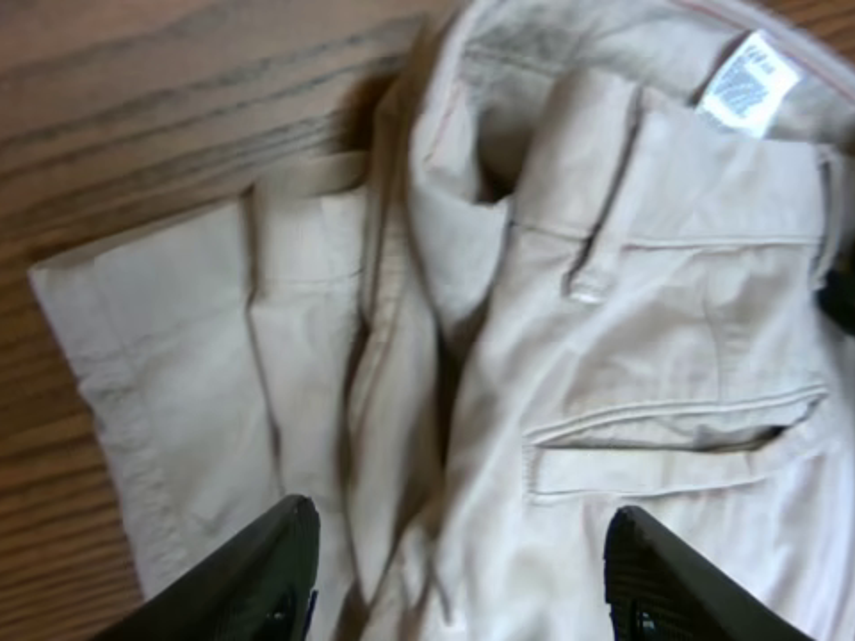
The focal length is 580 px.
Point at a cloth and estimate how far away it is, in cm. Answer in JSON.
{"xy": [483, 339], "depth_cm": 15.5}
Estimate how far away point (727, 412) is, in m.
0.192
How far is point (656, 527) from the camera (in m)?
0.081
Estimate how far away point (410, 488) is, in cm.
17.7
